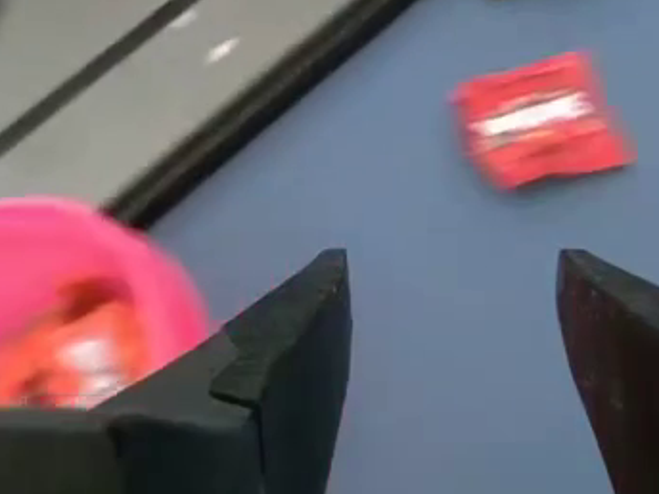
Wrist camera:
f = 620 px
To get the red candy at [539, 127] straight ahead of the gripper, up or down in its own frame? down
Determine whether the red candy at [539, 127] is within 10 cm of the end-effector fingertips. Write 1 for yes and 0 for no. 0
